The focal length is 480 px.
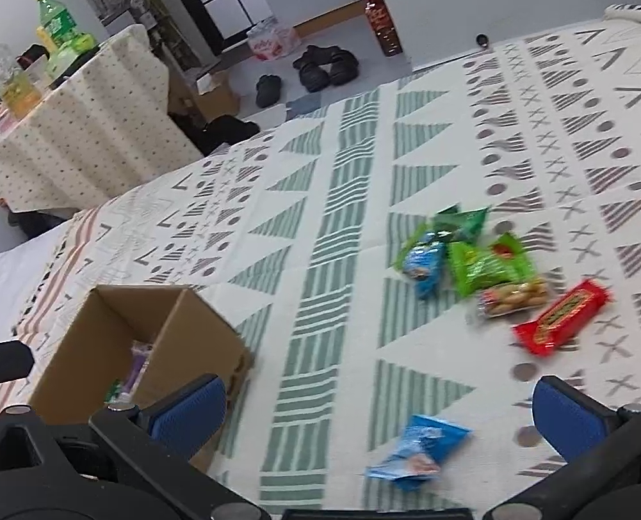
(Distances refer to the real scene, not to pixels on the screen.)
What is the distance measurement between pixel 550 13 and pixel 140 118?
128.7 cm

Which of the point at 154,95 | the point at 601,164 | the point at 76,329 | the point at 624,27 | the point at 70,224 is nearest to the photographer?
the point at 601,164

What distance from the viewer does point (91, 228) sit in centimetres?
84.2

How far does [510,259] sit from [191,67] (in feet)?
10.880

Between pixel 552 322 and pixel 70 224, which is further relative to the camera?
pixel 70 224

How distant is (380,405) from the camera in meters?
0.310

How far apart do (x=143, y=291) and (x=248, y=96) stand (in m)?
2.061

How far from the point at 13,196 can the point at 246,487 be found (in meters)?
0.980

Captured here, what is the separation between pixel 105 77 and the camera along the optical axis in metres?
0.944

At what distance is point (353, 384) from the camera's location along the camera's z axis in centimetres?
33.4

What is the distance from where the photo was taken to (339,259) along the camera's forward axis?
17.31 inches

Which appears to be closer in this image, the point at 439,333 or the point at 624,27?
the point at 439,333

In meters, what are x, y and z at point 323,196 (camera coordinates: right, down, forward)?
(0.003, -0.072, 0.537)

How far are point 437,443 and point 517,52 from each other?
508 mm

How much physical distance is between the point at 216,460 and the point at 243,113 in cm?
199.5

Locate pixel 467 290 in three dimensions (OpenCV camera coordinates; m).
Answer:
(0.104, 0.022, 0.327)

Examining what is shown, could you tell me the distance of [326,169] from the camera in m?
0.572

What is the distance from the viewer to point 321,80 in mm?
1896

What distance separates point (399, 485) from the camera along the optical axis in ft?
0.865

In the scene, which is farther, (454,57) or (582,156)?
(454,57)

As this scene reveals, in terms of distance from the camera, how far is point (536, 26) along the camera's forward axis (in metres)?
1.342

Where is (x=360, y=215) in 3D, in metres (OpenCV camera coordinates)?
(0.039, -0.044, 0.470)

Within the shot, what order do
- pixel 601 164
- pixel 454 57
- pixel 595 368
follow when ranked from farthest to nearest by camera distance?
pixel 454 57, pixel 601 164, pixel 595 368
